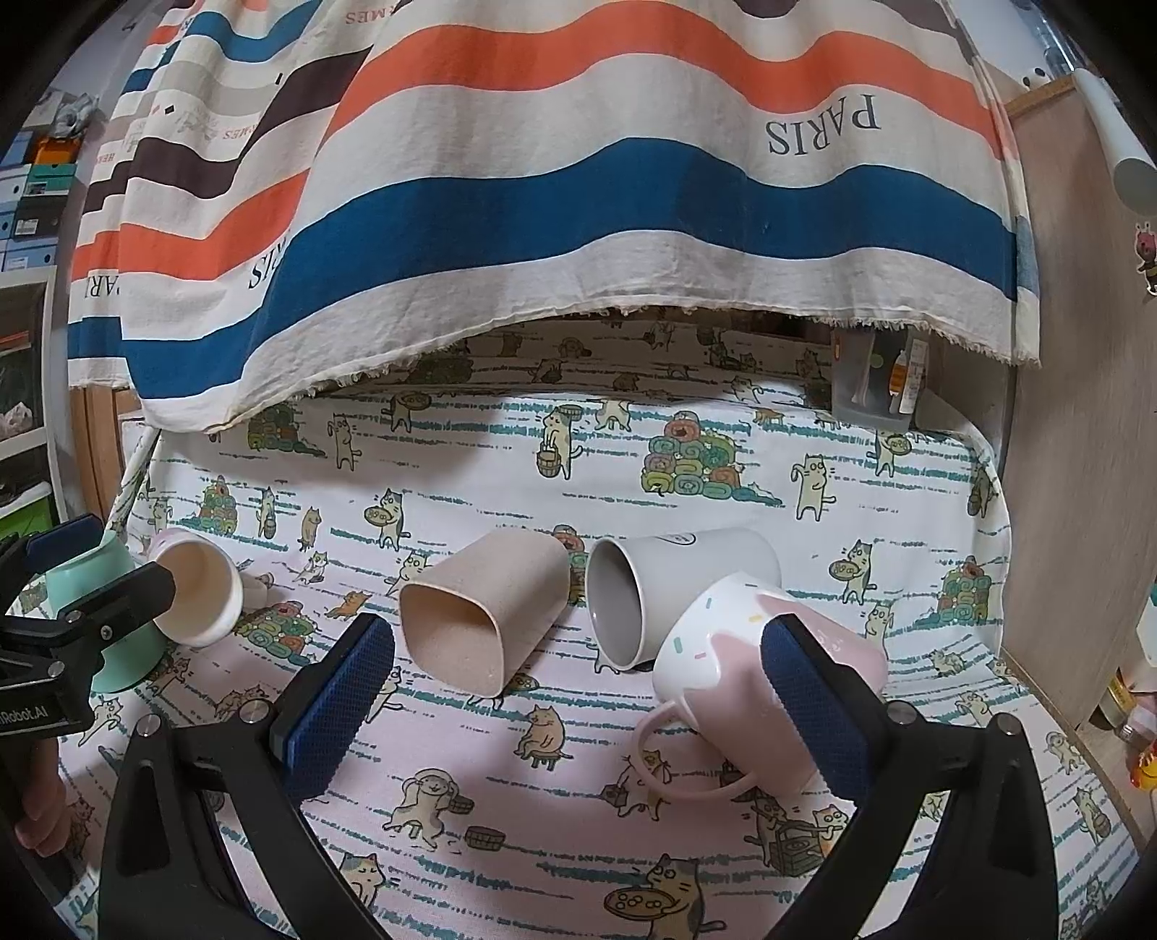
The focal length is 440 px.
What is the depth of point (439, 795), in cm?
16.1
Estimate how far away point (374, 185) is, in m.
0.20
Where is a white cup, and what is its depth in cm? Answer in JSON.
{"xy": [641, 582], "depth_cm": 23.1}
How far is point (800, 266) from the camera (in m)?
0.29
